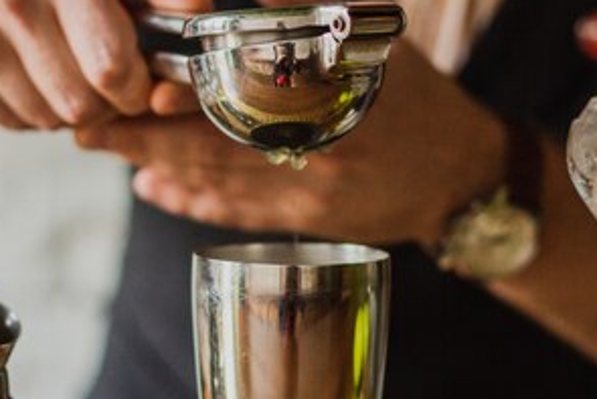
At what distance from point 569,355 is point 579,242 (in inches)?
9.6

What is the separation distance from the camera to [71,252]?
254 cm

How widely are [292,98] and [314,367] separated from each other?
0.18m

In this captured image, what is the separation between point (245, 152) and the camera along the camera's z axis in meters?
1.32

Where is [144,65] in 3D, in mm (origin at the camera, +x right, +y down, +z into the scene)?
(-107, -93, 1109)

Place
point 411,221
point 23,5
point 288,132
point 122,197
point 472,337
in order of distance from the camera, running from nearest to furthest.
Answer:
1. point 288,132
2. point 23,5
3. point 411,221
4. point 472,337
5. point 122,197

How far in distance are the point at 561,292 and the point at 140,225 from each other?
19.4 inches

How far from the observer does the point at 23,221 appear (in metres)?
2.53

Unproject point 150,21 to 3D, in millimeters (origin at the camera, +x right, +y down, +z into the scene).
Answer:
(-102, -123, 1099)

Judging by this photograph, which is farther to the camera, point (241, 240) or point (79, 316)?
point (79, 316)

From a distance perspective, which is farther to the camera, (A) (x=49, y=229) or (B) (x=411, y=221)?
(A) (x=49, y=229)

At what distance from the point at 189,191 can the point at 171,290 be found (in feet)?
1.32

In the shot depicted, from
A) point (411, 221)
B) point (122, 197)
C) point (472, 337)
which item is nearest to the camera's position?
point (411, 221)

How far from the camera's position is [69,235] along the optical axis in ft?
8.31

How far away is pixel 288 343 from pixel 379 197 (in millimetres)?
415

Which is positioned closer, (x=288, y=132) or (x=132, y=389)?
(x=288, y=132)

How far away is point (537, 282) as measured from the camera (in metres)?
1.49

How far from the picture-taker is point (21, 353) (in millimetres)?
2580

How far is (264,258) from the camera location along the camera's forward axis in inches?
41.3

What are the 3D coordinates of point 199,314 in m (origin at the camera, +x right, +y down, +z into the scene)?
(-0.06, 0.07, 1.01)

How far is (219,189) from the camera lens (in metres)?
1.34

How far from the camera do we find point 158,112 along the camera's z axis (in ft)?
3.82

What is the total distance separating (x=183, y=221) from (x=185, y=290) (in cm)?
8
